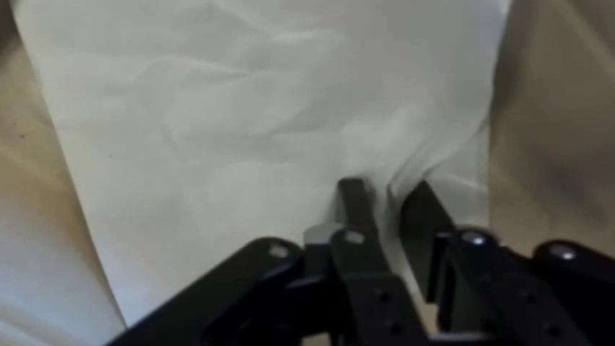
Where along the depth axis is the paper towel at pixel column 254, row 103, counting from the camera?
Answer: The paper towel at pixel column 254, row 103 sits about 15.4 cm away.
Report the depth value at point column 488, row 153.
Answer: Close to 16.9 cm.
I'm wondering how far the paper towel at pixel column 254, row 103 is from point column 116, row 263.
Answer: Best guess: 6.7 cm.
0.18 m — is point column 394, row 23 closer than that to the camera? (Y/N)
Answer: Y
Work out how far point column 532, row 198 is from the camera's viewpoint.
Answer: Around 18.1 cm.
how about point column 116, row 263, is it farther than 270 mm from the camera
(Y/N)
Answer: N
